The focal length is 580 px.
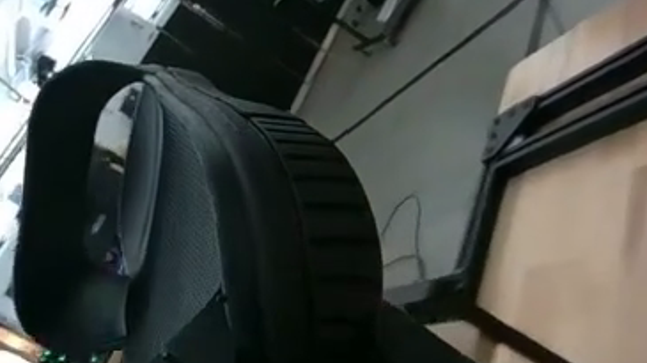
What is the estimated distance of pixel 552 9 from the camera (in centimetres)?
258.7

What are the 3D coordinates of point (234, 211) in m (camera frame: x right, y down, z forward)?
(-0.014, 0.005, 0.092)

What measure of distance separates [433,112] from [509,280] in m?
2.640

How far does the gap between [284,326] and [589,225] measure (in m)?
0.446

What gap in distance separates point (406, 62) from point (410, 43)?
0.733ft

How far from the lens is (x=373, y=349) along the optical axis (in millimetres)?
80

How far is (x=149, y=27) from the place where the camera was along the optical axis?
470.3 cm

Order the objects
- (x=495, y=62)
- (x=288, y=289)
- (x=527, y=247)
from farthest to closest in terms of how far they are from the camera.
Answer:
(x=495, y=62) > (x=527, y=247) > (x=288, y=289)

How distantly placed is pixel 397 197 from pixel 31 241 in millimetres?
2748

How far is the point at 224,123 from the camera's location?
0.349 ft

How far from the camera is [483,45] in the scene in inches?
119.19

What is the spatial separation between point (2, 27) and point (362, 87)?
2718 millimetres

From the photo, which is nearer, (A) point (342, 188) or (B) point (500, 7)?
(A) point (342, 188)

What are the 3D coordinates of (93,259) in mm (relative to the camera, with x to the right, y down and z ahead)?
(-89, 30, 210)

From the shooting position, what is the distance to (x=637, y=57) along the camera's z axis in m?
0.515

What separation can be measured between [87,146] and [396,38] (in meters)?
4.330

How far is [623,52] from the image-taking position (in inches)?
20.84

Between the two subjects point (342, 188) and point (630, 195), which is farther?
point (630, 195)

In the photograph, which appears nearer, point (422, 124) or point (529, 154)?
point (529, 154)

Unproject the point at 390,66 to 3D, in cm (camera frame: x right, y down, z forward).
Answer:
(44.6, -79.4, 412.3)

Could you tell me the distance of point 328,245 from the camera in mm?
90

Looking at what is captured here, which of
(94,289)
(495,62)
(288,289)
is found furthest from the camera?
(495,62)

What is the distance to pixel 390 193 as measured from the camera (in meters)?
3.012
